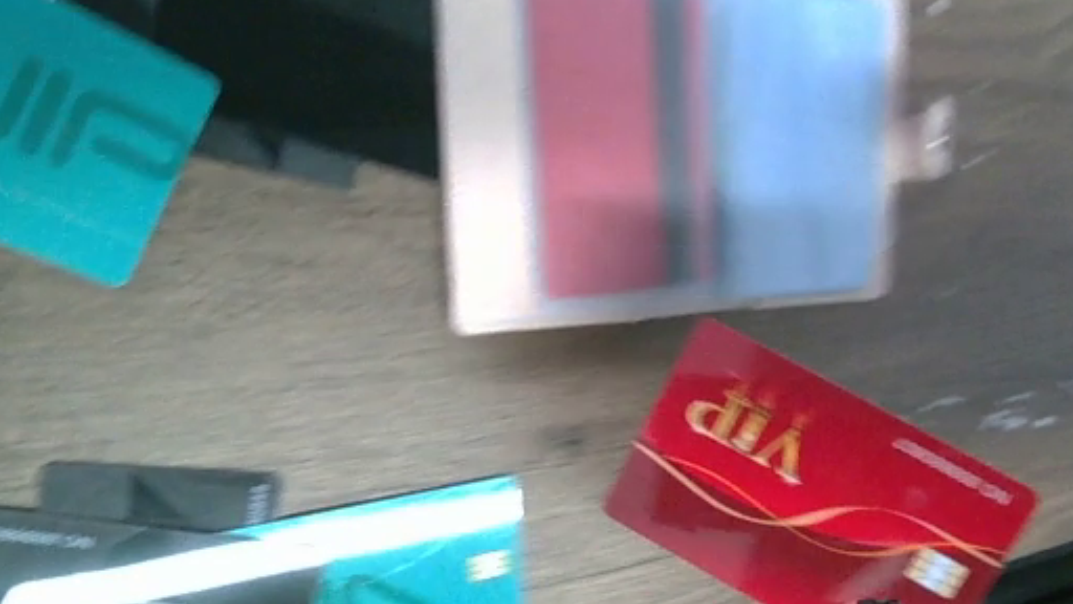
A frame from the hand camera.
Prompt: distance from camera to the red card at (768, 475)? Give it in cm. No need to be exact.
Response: ~19 cm

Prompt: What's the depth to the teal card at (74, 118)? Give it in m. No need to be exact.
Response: ~0.18 m

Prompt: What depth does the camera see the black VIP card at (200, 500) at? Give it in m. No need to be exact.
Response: ~0.21 m

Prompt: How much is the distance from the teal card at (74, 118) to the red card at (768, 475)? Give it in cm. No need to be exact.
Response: ~17 cm

